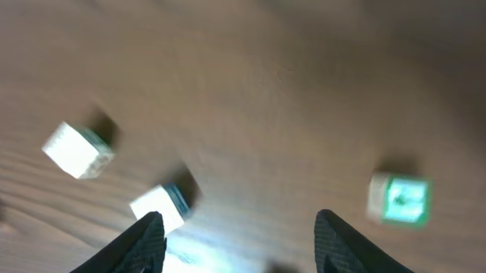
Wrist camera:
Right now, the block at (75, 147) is 19 centimetres from the gripper tips.
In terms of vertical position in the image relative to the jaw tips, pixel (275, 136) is further up.
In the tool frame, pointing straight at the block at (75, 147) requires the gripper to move down.
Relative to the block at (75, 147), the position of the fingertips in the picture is lower.
